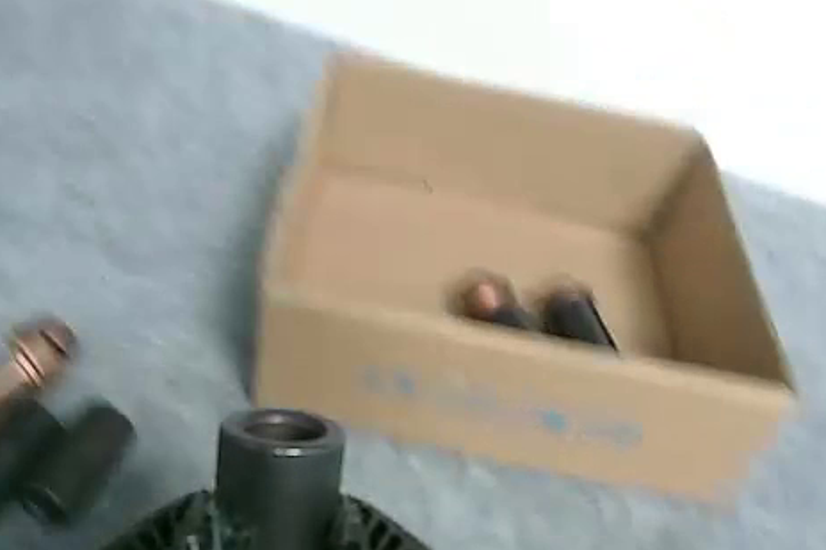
Ignore everything else; how wide is the box? About 155 millimeters across.
I want to know how far the box is from the camera. Depth: 234 millimeters.
In this picture, how far from the camera is the black sleeve? I'd estimate 117 millimeters.
